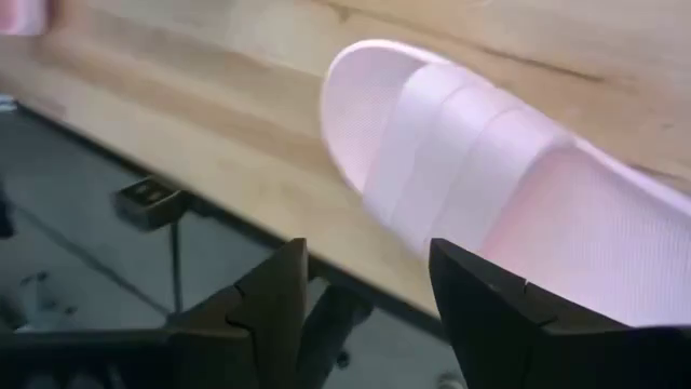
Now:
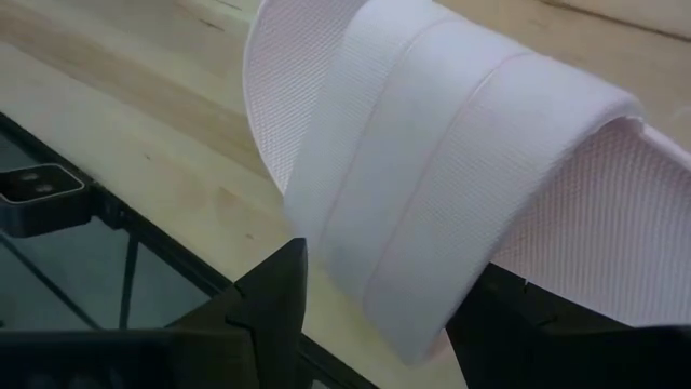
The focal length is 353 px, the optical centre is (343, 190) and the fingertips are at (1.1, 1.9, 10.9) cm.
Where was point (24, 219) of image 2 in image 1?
[150, 219]
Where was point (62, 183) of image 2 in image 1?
[164, 190]
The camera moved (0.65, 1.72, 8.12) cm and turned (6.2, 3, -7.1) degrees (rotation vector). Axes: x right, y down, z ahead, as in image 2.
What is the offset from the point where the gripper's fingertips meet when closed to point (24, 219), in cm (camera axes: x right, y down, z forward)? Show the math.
In image 1: (150, 219)
Lens distortion: small
With the camera's turn undone = (150, 219) rotated by (-6.2, -3, 7.1) degrees = (118, 233)
Disparity in x = 118 - 24 = 94 px
Pixels from centre = 118 - 343 = -225 px
Depth = (focal length · move right - pixels from centre · move ahead) / disparity = (353 · 0.65 - (-225) · 8.12) / 94 = (229.45 - (-1827)) / 94 = 2056.45 / 94 = 21.9 cm
Right of the camera ≈ -20.1 cm
Down from the camera ≈ 1.8 cm
From the fingertips = (right, down, depth) - fingertips = (-20.1, 1.8, 21.9) - (1.1, 1.9, 10.9) = (-21.2, -0.1, 11.0) cm
Between the fingers? no
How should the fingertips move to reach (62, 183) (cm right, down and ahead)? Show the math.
In image 1: (164, 190)
Lens distortion: small
With the camera's turn undone = (164, 190) rotated by (-6.2, -3, 7.1) degrees = (139, 205)
Disparity in x = 139 - 62 = 77 px
Pixels from centre = 139 - 343 = -204 px
Depth = (focal length · move right - pixels from centre · move ahead) / disparity = (353 · 0.65 - (-204) · 8.12) / 77 = (229.45 - (-1656.48)) / 77 = 1885.93 / 77 = 24.5 cm
Right of the camera ≈ -19.8 cm
Down from the camera ≈ -0.5 cm
From the fingertips = (right, down, depth) - fingertips = (-19.8, -0.5, 24.5) - (1.1, 1.9, 10.9) = (-20.9, -2.4, 13.6) cm
Between the fingers? no
